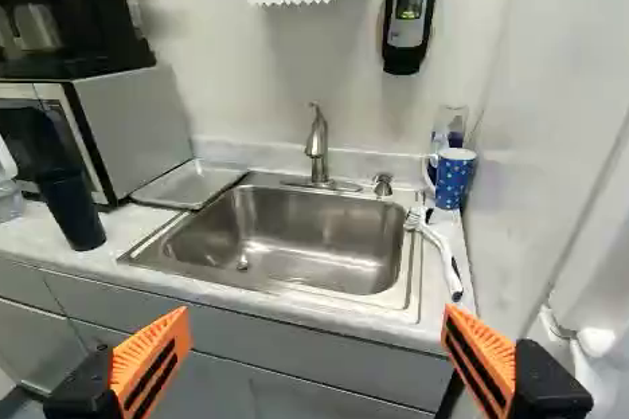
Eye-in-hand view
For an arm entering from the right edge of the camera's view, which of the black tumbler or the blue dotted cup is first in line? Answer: the blue dotted cup
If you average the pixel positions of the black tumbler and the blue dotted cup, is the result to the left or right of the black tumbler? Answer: right
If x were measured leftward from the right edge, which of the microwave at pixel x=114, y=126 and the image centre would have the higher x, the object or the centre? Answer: the object
